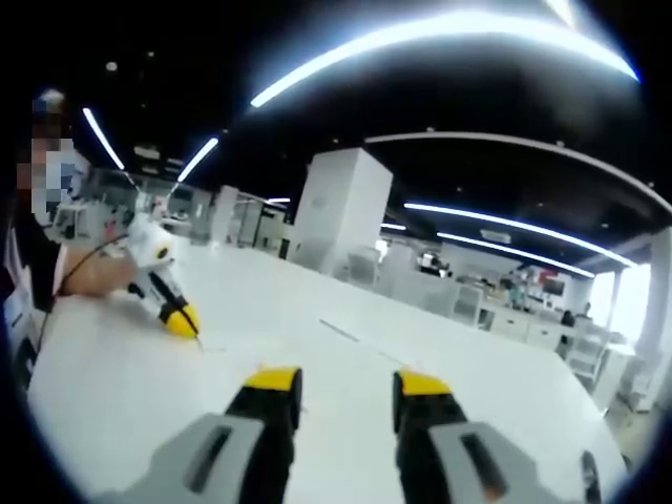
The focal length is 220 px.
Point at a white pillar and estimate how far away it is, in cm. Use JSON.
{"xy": [347, 189], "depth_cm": 272.9}
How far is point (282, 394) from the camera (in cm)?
7.7
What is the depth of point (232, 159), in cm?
372.9
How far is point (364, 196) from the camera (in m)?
2.923
